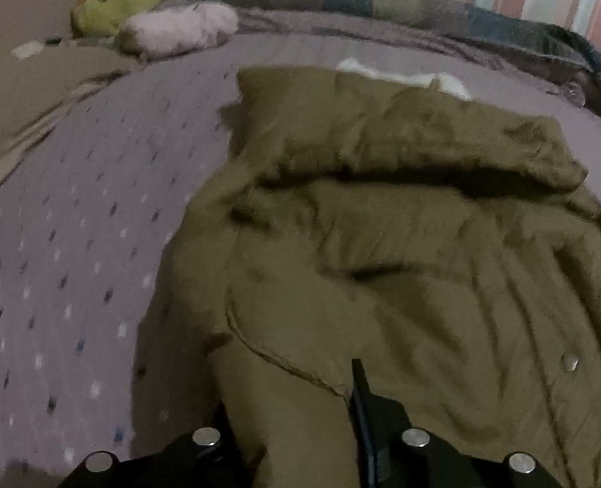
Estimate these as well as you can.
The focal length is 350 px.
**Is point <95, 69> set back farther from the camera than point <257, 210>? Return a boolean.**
True

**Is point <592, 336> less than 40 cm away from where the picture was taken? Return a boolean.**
True

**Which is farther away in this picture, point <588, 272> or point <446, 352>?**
point <588, 272>

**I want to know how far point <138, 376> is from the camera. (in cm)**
19.6

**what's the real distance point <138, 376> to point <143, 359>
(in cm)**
1.3

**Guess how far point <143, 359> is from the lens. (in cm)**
20.5

